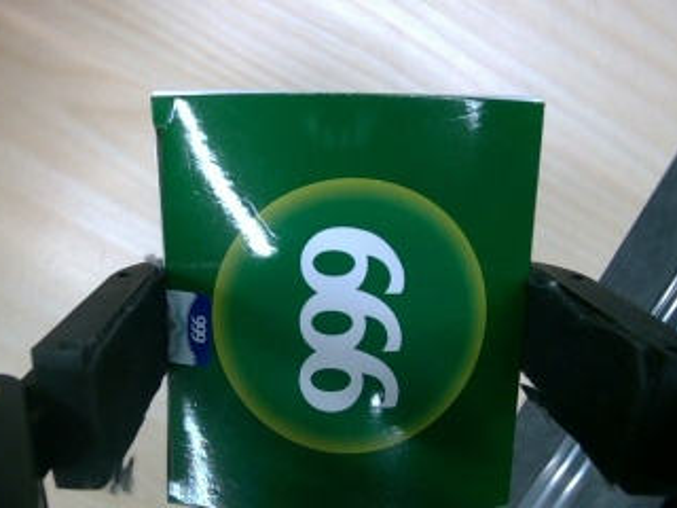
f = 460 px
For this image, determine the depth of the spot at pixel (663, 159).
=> That's 27 centimeters.
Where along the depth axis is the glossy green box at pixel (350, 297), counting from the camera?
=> Around 9 centimeters.
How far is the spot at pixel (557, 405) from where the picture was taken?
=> Somewhere near 9 centimeters.
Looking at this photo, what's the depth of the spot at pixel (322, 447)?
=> Somewhere near 9 centimeters.
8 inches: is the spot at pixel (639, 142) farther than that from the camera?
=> yes
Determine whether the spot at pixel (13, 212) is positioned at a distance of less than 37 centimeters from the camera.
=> yes
